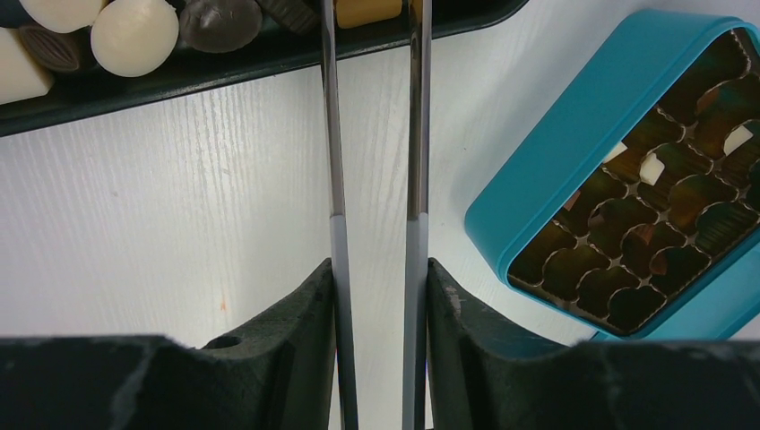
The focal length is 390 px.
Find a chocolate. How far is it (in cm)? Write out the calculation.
Position in the image: (220, 22)
Endpoints: (179, 26), (261, 26)
Size in the image = 261 - 179 = 82 px
Real size: about 3.4 cm
Depth = focal length * real size / size in the image = 390 * 3.4 / 82 = 16.2 cm
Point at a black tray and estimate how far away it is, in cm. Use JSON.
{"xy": [96, 93], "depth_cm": 17.1}
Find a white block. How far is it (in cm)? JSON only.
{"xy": [24, 78], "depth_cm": 16.4}
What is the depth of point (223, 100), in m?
0.203
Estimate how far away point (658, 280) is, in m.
0.310
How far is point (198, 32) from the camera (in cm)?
16.7
